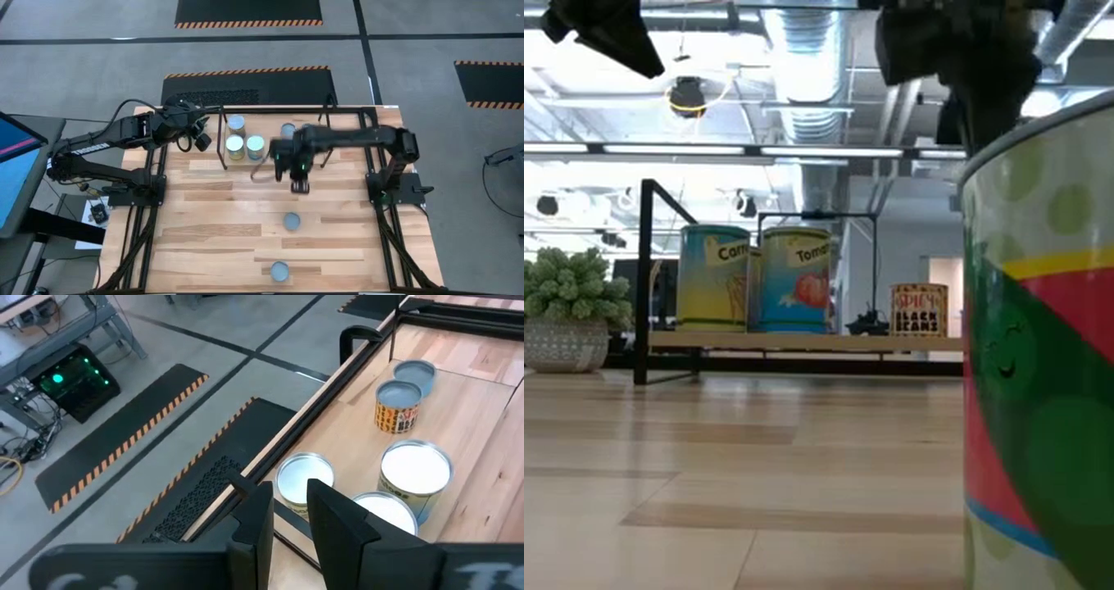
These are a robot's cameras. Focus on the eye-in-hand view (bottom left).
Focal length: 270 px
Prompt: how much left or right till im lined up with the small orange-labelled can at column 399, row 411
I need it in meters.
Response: Just about 0.187 meters right.

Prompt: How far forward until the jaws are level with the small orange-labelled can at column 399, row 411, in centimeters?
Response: 28.6 centimeters forward.

